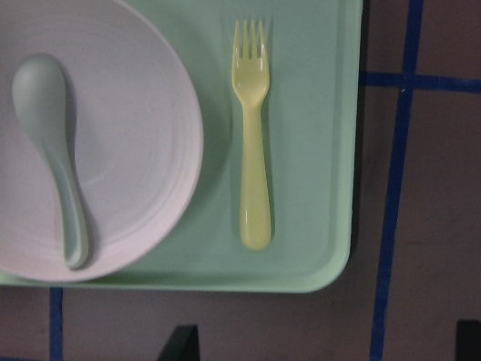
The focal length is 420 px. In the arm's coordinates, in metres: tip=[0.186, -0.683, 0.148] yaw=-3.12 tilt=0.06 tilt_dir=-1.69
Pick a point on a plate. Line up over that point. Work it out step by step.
Plate: pixel (134, 125)
Spot straight below the gripper: (310, 251)
Error right in the image ~ -0.120 m
Error up in the image ~ 0.094 m
Image right, in the arm's axes = (cos(yaw), sin(yaw)) = (cos(-3.12), sin(-3.12)) = (-1.000, -0.022)
Image up, in the arm's axes = (-sin(yaw), cos(yaw)) = (0.022, -1.000)
Move = error right * image right + error up * image up = -0.120 * (-1.000, -0.022) + 0.094 * (0.022, -1.000) = (0.122, -0.091) m
New position = tip + move = (0.186, -0.683) + (0.122, -0.091) = (0.308, -0.774) m
Length of the move = sqrt(0.122**2 + (-0.091)**2) = 0.152 m
Lined up to begin with (within 0.02 m)? 0.152 >= 0.02, so no
